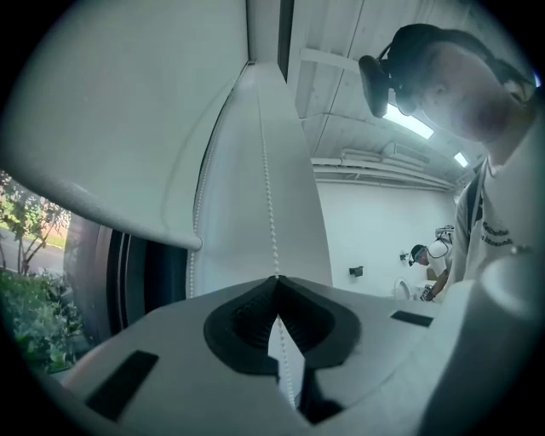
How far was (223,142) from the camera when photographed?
263 millimetres

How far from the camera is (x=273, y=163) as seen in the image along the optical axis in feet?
0.782

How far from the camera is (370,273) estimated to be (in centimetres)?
151.3

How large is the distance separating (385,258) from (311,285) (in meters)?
2.343

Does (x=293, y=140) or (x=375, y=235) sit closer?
(x=293, y=140)

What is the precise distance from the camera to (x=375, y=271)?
1.520 meters

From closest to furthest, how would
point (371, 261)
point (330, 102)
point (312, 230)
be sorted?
point (312, 230)
point (330, 102)
point (371, 261)

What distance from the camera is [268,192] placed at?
215 mm

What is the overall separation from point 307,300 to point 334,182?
90.43 inches

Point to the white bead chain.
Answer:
(267, 185)

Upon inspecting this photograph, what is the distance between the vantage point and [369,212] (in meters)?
1.855

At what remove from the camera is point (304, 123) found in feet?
4.493

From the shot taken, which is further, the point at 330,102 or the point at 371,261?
the point at 371,261

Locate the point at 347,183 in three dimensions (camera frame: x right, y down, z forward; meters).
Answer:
(1.279, -0.589, 2.036)

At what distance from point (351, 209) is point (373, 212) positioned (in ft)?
1.463

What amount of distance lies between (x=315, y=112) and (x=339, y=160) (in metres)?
0.687

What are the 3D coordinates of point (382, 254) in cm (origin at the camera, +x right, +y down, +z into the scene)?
(169.0, 57.7, 160.6)

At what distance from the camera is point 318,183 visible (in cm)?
202.0
